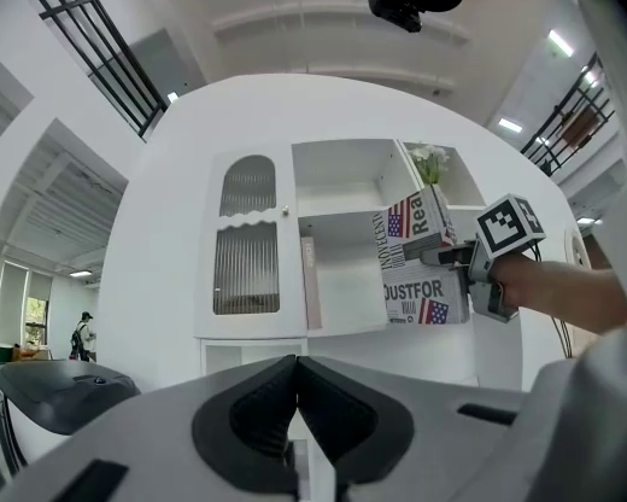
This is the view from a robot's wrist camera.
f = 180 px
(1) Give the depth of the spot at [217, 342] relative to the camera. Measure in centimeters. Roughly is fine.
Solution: 38 cm.
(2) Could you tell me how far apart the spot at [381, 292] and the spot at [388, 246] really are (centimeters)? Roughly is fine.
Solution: 32 cm.
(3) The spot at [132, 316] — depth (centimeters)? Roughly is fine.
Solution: 63 cm.
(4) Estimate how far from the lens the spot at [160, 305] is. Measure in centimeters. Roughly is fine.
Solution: 65 cm.
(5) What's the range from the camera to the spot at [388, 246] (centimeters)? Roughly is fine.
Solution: 40 cm.
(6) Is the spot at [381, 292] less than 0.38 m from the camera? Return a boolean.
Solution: False
